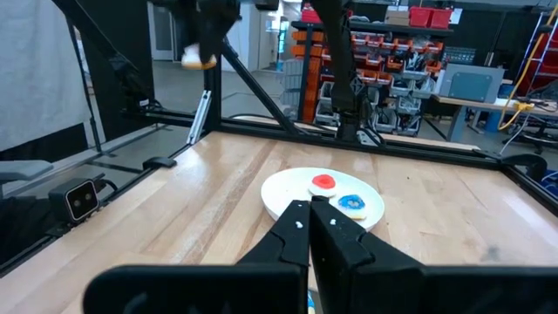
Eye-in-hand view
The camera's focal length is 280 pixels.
Along the camera's viewing axis, the spot at (490, 98) is 70.8 inches out.
Depth-wise, of the spot at (357, 83) and the spot at (538, 211), the nearer is the spot at (538, 211).
The straight-line distance between the spot at (40, 45) and the spot at (248, 34) is 109.9 inches.
